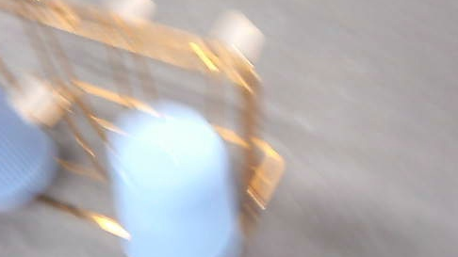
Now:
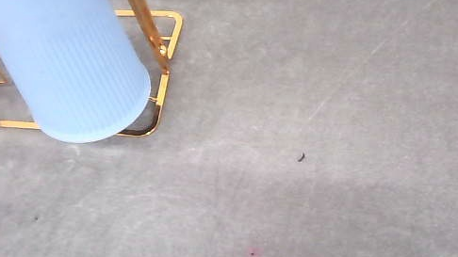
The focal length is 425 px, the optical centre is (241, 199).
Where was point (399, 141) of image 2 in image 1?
out of view
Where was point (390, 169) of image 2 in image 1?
out of view
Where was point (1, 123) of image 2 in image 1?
[88, 215]
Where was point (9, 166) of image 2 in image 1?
out of view
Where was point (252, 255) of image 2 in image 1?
out of view
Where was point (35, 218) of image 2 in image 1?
out of view
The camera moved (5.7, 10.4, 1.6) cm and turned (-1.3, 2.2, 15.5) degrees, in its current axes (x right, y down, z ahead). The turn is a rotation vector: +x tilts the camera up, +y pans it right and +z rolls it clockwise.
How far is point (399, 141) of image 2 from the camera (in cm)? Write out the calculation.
Same point in image 1: out of view, so can't triangulate
Estimated depth ≈ 29.9 cm
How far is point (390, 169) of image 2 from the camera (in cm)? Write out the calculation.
Same point in image 1: out of view, so can't triangulate
Estimated depth ≈ 29.1 cm
